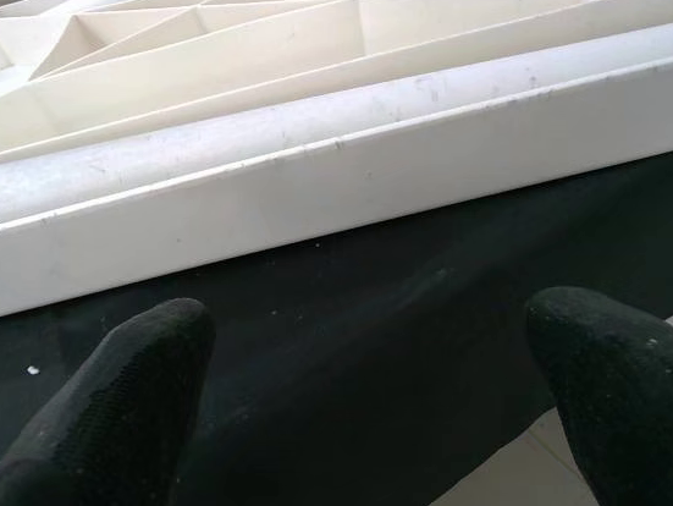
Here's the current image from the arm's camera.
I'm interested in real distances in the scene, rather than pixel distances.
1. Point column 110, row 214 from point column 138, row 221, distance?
about 0.9 cm
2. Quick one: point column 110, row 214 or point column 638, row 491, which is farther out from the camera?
point column 110, row 214
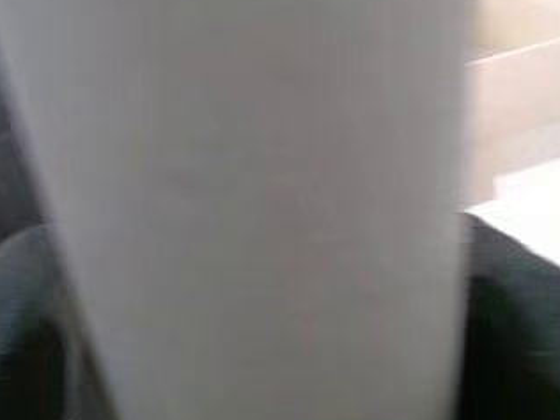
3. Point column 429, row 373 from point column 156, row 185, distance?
about 3.1 cm
